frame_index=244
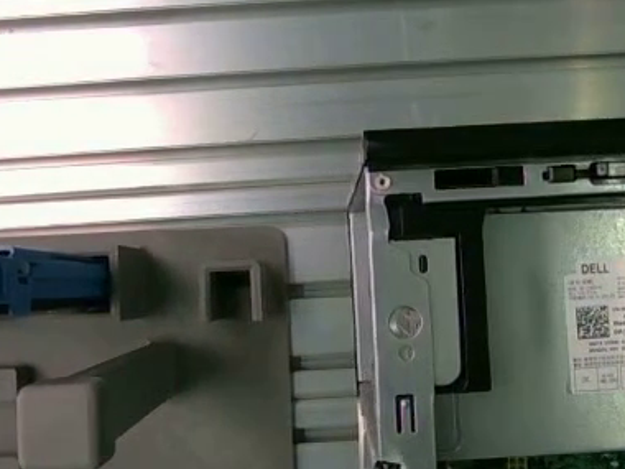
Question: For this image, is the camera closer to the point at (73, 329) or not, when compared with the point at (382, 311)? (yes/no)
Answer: No

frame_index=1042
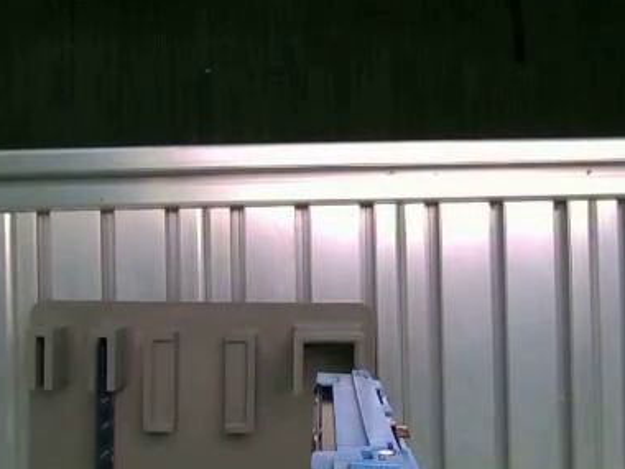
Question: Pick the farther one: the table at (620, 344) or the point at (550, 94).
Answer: The point at (550, 94)

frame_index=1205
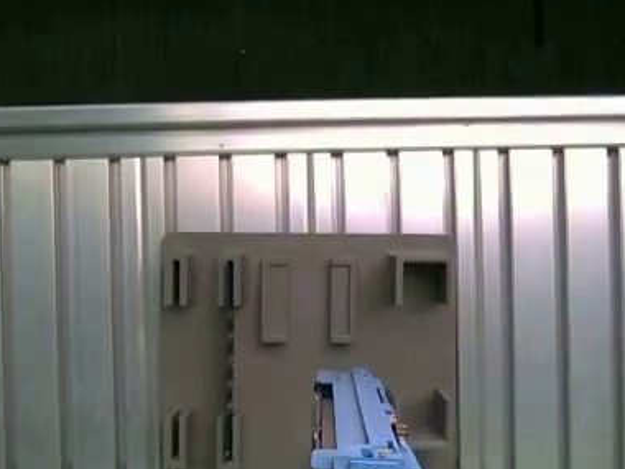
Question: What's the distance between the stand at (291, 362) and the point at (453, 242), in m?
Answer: 0.140 m

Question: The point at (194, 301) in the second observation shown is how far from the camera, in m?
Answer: 0.394 m

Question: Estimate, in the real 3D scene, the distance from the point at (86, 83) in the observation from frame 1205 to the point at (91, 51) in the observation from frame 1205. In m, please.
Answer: 0.063 m

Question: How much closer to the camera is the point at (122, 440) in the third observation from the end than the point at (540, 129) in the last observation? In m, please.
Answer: 0.112 m

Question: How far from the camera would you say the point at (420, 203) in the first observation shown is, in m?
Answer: 0.193 m

